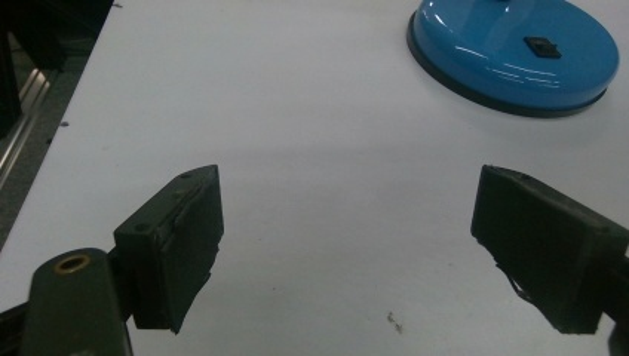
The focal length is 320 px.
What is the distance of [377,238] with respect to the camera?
0.142 metres

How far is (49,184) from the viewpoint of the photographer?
14.4cm

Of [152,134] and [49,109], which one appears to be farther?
[49,109]

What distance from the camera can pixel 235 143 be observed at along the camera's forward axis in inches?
6.61

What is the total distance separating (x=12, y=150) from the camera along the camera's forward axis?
0.888m

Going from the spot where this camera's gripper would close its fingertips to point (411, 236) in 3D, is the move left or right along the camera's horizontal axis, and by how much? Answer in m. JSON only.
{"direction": "right", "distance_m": 0.034}

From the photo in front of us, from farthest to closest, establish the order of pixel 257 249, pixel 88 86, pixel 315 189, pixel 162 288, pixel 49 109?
pixel 49 109 → pixel 88 86 → pixel 315 189 → pixel 257 249 → pixel 162 288

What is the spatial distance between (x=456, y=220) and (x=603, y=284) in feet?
0.281

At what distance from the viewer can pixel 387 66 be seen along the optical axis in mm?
219

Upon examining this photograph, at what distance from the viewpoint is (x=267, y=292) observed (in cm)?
12.5

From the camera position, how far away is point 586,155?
0.605ft

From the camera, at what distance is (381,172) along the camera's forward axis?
0.164m

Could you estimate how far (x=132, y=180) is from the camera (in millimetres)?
149

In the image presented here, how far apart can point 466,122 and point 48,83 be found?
1.349 meters

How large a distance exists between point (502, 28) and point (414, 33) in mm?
57

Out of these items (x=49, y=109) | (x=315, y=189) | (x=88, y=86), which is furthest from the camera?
(x=49, y=109)

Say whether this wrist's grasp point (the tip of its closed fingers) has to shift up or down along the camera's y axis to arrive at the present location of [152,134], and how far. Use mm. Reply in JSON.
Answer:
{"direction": "up", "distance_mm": 25}

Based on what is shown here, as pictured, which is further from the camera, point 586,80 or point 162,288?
point 586,80

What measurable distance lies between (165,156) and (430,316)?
0.140 metres

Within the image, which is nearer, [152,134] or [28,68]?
[152,134]

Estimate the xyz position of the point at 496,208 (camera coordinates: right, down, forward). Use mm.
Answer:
(50, 8, 89)

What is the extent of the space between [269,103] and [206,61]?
0.056 metres

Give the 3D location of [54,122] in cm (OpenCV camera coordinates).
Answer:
(-80.3, -17.2, 98.4)

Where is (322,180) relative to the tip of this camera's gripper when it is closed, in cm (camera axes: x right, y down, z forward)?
(-0.6, -0.1, 4.7)

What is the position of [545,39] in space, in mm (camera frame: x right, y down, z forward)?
(150, -91, 208)

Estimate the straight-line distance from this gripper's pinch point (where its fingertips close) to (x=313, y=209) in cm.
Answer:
4.0

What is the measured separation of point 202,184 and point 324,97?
12.9 centimetres
